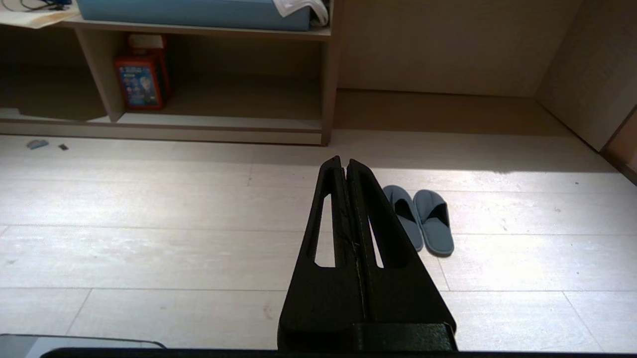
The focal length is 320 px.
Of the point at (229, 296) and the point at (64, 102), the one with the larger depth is the point at (64, 102).
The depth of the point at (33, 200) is 0.974 m.
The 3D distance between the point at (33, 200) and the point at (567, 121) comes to 2.164 m.
